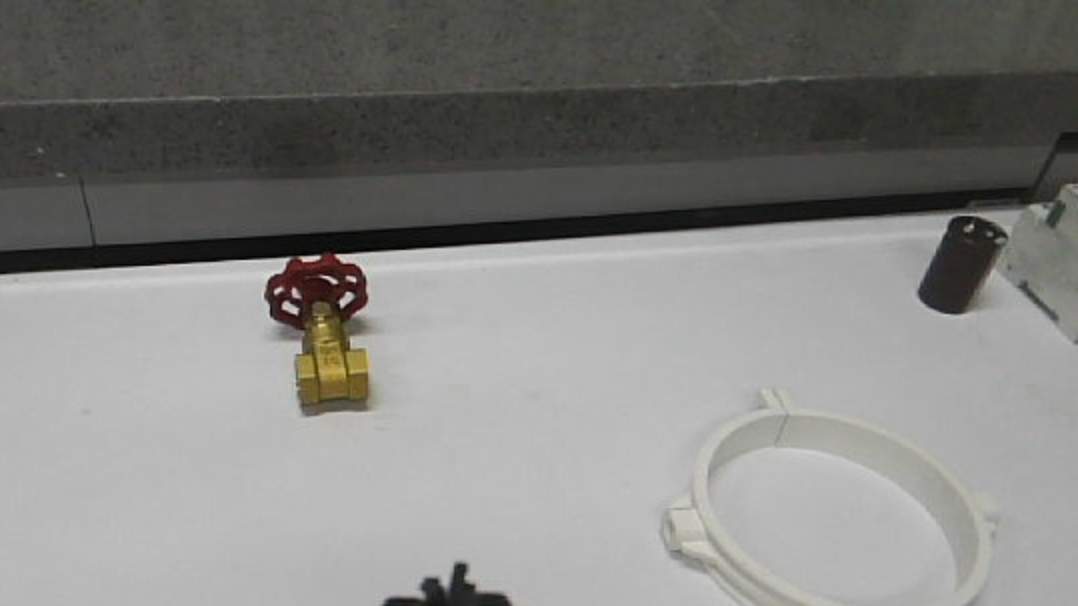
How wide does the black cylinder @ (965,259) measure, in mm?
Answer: About 29 millimetres.
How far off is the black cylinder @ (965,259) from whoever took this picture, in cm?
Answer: About 52.9 centimetres.
